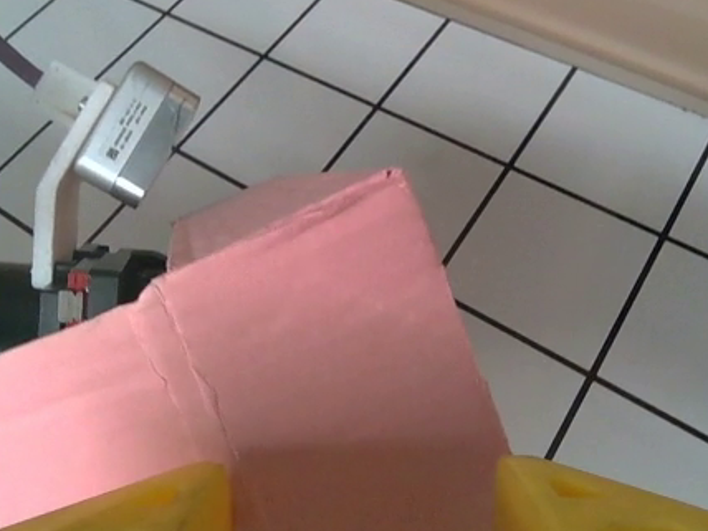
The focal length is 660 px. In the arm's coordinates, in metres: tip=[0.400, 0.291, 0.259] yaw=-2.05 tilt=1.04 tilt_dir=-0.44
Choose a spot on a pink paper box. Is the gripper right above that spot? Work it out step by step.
Pink paper box: pixel (296, 354)
Spot straight below the gripper: (362, 502)
Offset right in the image ≈ -0.008 m
Offset up in the image ≈ 0.017 m
Image right, in the arm's axes = (cos(yaw), sin(yaw)) = (cos(-2.05), sin(-2.05)) = (-0.461, -0.887)
Image up, in the arm's axes = (-sin(yaw), cos(yaw)) = (0.887, -0.461)
Move = offset right · image right + offset up · image up = -0.008 · (-0.461, -0.887) + 0.017 · (0.887, -0.461) = (0.019, -0.001) m
Target = tip + move = (0.400, 0.291) + (0.019, -0.001) = (0.419, 0.290) m
Length of the move = √(0.019² + (-0.001)²) = 0.019 m
Lined up (within 0.02 m)? 0.019 < 0.02, so yes
